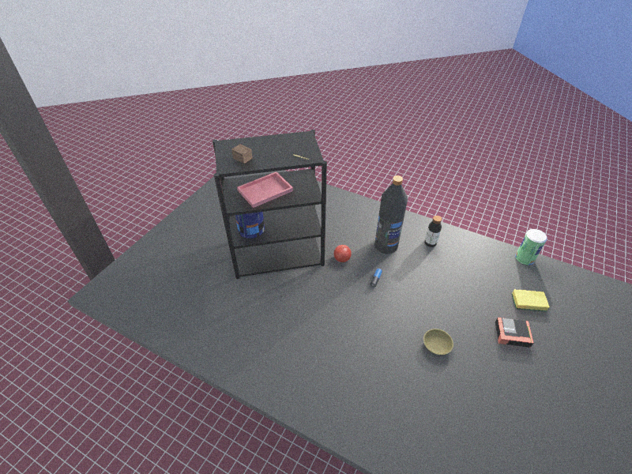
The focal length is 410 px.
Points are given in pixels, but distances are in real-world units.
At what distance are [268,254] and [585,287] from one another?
1101 millimetres

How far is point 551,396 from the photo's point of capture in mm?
1141

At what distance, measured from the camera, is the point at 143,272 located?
1.454 m

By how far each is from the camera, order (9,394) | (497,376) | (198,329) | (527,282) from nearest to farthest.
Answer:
(497,376)
(198,329)
(527,282)
(9,394)

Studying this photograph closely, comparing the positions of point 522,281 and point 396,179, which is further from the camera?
point 522,281

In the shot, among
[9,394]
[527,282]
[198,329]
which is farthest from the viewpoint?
[9,394]

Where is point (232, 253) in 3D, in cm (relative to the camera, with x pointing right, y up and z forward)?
(-27.1, -5.5, 134.3)

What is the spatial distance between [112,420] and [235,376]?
939 millimetres

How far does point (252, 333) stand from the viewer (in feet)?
4.203

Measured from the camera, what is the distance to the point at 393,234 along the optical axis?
1447mm

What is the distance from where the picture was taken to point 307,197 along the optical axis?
128.1cm

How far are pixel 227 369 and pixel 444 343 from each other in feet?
2.142

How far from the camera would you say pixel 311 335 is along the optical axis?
1277 mm

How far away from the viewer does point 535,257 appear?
1.448 m

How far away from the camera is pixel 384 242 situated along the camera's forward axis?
1.482 meters

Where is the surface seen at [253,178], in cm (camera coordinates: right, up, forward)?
(-20.3, 19.0, 134.9)

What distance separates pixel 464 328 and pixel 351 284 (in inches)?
15.06

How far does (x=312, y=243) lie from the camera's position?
154.0 centimetres

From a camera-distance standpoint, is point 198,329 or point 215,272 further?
point 215,272

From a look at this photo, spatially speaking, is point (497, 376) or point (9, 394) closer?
point (497, 376)

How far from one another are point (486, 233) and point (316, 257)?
1.507 m

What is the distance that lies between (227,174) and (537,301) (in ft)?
3.453

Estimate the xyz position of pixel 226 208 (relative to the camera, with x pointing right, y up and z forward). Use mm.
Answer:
(-271, 87, 1247)
